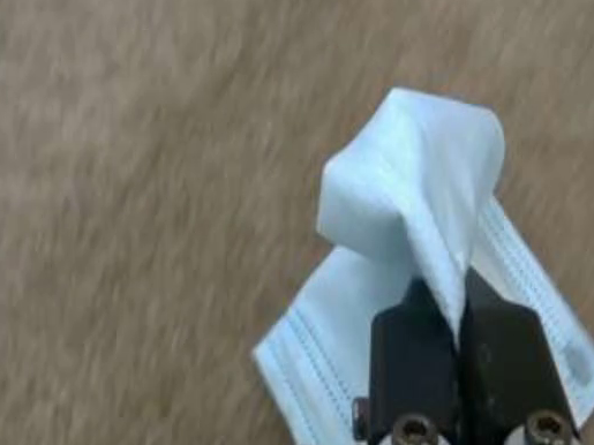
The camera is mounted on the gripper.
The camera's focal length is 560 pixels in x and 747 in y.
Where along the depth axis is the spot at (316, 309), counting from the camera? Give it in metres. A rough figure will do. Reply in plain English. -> Estimated at 0.14 m.
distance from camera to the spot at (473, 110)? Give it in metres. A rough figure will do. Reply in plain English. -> The depth is 0.13 m.
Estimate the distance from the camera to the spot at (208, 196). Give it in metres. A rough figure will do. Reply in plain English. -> 0.15 m from the camera.
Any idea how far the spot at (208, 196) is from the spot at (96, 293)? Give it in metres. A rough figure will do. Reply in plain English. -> Approximately 0.03 m.
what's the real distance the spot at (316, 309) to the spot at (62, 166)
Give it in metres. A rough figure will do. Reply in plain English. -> Estimated: 0.07 m.
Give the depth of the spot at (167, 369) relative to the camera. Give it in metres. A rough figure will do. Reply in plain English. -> I'd estimate 0.13 m.
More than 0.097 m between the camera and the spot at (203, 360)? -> yep
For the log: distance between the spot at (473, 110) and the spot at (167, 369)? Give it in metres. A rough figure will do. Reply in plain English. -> I'd say 0.09 m.
